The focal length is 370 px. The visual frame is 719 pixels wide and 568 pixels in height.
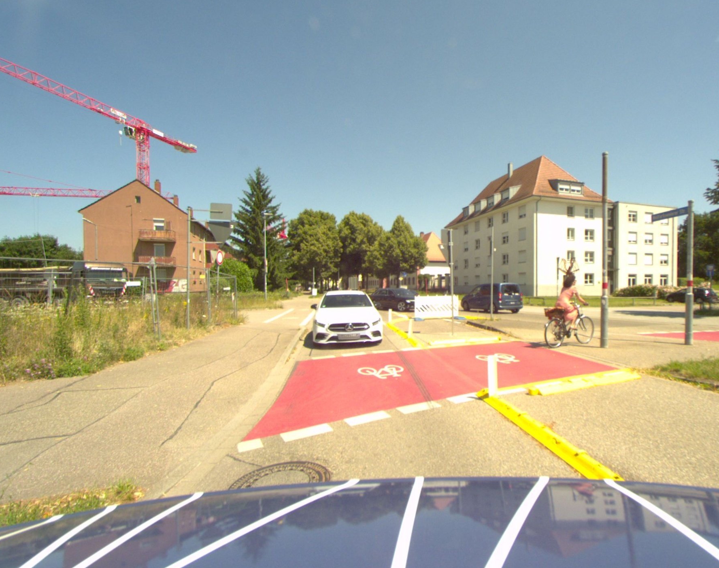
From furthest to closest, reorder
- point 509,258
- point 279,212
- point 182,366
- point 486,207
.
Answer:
point 279,212, point 486,207, point 509,258, point 182,366

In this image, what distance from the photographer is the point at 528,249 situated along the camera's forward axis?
40.9 m

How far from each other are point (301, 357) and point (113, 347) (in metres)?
3.51

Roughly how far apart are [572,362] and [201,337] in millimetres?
9880

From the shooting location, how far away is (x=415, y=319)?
17.1 meters

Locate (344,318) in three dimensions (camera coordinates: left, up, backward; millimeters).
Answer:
(292, -898, -9673)

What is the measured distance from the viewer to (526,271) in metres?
41.5

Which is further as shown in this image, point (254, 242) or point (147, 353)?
point (254, 242)

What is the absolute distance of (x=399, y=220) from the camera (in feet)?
165

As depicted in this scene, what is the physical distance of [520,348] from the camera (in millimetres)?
8791

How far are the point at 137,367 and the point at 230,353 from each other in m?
1.87

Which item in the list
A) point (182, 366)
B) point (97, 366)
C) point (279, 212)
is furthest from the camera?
point (279, 212)

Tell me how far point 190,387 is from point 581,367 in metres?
7.08

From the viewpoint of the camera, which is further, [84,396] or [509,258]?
[509,258]

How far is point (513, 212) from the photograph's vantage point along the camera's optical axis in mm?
43938

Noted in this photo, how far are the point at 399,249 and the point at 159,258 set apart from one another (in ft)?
87.2

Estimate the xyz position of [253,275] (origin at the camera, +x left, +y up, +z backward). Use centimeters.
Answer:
(1349, 101, -5225)

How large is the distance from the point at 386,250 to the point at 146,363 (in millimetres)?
42969

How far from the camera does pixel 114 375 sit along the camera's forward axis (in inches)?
293

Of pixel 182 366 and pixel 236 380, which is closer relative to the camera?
pixel 236 380

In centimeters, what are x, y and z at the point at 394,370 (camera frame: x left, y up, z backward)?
(-74, -170, -718)

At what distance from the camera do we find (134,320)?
1175cm

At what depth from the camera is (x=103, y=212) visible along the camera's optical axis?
4362 centimetres
